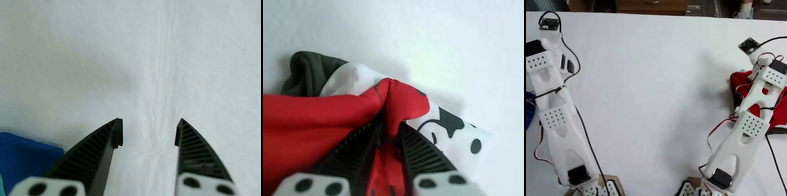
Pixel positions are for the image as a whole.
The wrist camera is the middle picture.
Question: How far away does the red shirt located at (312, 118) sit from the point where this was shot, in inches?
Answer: Depth: 3.9 in.

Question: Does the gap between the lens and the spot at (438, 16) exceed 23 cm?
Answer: no

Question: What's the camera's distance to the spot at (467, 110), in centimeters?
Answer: 17.0 cm or so.

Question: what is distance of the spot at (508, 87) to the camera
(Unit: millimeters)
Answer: It's roughly 180 mm from the lens.

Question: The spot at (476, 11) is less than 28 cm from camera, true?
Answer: yes

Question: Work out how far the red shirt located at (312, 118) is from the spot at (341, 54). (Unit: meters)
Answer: Roughly 0.047 m in a straight line.

